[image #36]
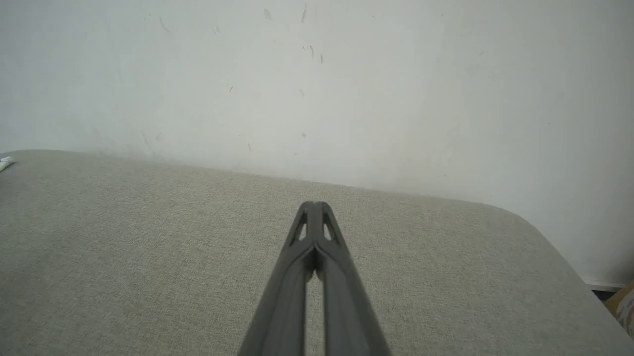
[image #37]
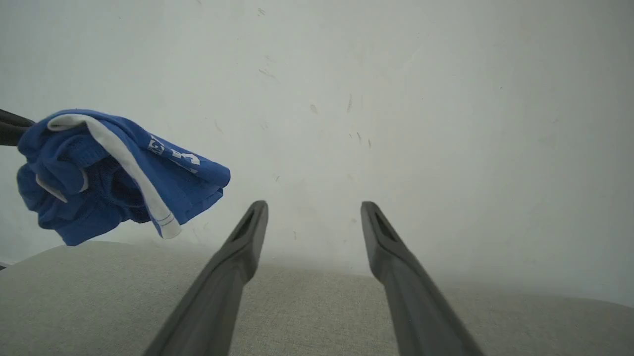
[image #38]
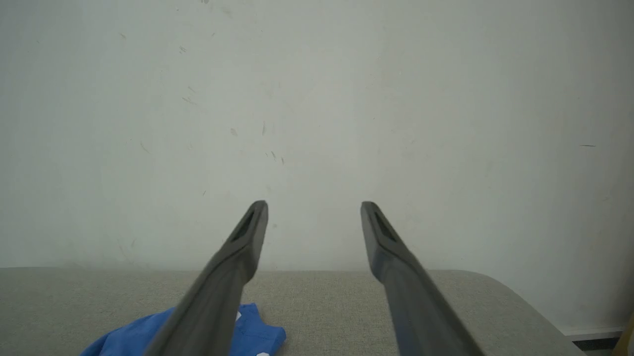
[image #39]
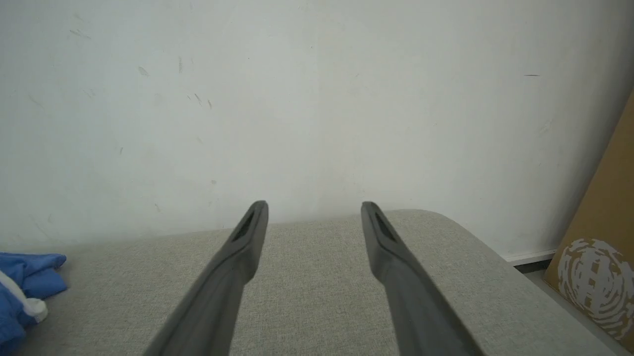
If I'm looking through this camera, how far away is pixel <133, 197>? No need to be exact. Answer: Pixel <133, 197> sits about 48 centimetres away.
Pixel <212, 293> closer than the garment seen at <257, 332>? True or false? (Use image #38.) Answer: True
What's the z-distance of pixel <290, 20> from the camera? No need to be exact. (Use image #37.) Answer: Close to 38 centimetres.
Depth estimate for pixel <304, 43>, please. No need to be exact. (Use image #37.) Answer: It's roughly 39 centimetres from the lens.
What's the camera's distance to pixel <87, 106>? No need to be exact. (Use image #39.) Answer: Depth: 40 centimetres.
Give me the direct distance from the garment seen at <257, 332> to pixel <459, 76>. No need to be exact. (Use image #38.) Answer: Straight line: 54 centimetres.
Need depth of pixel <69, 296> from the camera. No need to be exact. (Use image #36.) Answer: 22 centimetres or so.
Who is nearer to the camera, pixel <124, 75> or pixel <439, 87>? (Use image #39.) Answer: Pixel <124, 75> is in front.
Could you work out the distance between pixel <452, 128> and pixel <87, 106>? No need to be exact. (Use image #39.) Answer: Just about 69 centimetres.
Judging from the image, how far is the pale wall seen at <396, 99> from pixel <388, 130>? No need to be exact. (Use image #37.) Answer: Close to 5 centimetres.
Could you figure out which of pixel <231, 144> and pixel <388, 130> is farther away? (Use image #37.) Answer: The more distant is pixel <231, 144>.
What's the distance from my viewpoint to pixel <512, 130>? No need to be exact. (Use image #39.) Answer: Roughly 54 centimetres from the viewpoint.
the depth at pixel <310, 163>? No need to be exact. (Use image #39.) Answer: Roughly 50 centimetres.
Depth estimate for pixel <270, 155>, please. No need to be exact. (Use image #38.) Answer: Looks like 51 centimetres.
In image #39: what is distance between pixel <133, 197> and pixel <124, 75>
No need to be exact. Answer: 23 centimetres or so.
